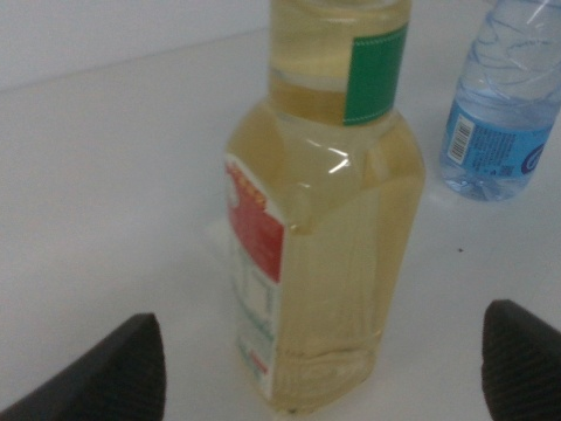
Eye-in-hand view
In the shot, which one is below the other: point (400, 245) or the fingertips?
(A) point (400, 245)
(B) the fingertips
B
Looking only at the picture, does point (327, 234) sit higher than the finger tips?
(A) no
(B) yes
B
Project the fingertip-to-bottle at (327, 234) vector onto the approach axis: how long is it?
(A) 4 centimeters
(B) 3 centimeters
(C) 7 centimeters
C
